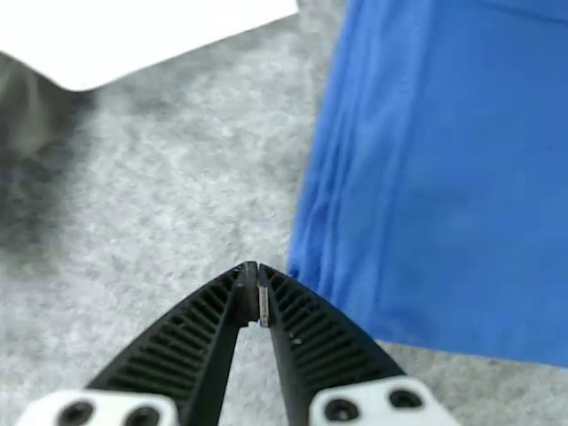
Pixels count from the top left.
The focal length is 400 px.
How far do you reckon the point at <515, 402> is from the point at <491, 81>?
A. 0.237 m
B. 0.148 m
B. 0.148 m
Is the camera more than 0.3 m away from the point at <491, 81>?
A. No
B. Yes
A. No
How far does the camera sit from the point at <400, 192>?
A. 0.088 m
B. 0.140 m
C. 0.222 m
B. 0.140 m
